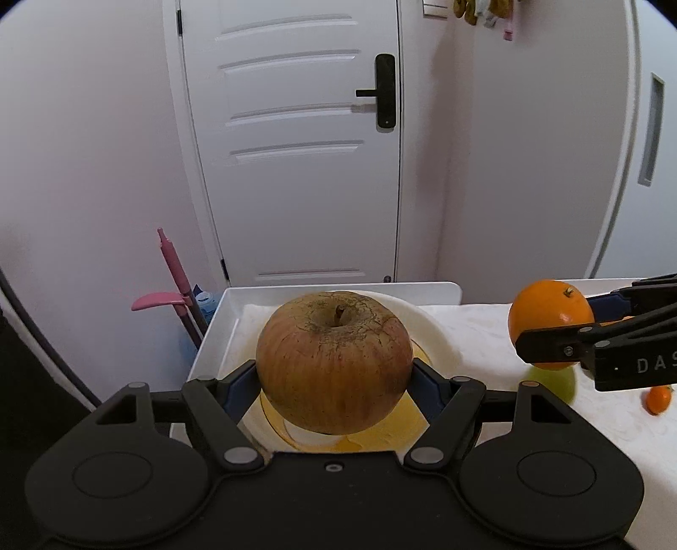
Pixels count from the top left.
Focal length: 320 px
white oval dish pixel: column 436, row 334
camera depth of the point at column 427, row 239 (centimetres): 129
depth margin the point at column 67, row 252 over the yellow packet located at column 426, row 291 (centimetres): no yellow packet in this image
orange position in the image: column 550, row 315
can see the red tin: no
